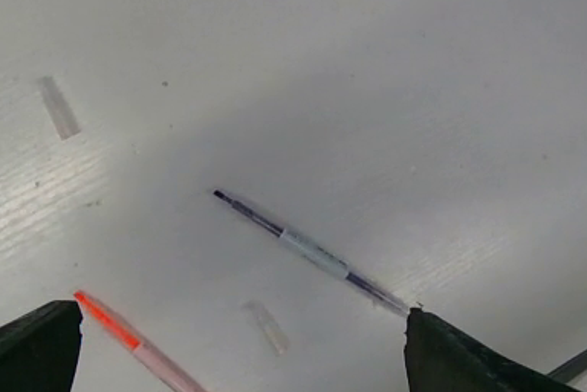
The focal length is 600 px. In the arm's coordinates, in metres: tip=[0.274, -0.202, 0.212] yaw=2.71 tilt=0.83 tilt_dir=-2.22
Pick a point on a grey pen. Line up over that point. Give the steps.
Grey pen: at (295, 239)
Where the gripper would land: (172, 254)
Offset right in the picture ≈ 0.072 m
Offset up in the picture ≈ 0.008 m
Picture right, in the arm's axes = (cos(yaw), sin(yaw)) = (cos(2.71), sin(2.71)) = (-0.908, 0.418)
Picture up, in the arm's axes = (-sin(yaw), cos(yaw)) = (-0.418, -0.908)
Move = offset right * picture right + offset up * picture up = 0.072 * (-0.908, 0.418) + 0.008 * (-0.418, -0.908) = (-0.069, 0.023) m
Target = tip + move = (0.274, -0.202) + (-0.069, 0.023) = (0.205, -0.179) m
Length of the move = sqrt((-0.069)^2 + 0.023^2) = 0.073 m
Lined up to begin with (within 0.02 m)? 0.073 >= 0.02, so no
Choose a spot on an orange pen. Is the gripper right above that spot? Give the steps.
Orange pen: at (159, 365)
Where the gripper would land: (172, 254)
Offset right in the picture ≈ -0.008 m
Offset up in the picture ≈ -0.064 m
Picture right, in the arm's axes = (cos(yaw), sin(yaw)) = (cos(2.71), sin(2.71)) = (-0.908, 0.418)
Picture up, in the arm's axes = (-sin(yaw), cos(yaw)) = (-0.418, -0.908)
Move = offset right * picture right + offset up * picture up = -0.008 * (-0.908, 0.418) + (-0.064) * (-0.418, -0.908) = (0.034, 0.055) m
Target = tip + move = (0.274, -0.202) + (0.034, 0.055) = (0.308, -0.147) m
Length of the move = sqrt(0.034^2 + 0.055^2) = 0.065 m
Lined up (within 0.02 m)? 0.065 >= 0.02, so no
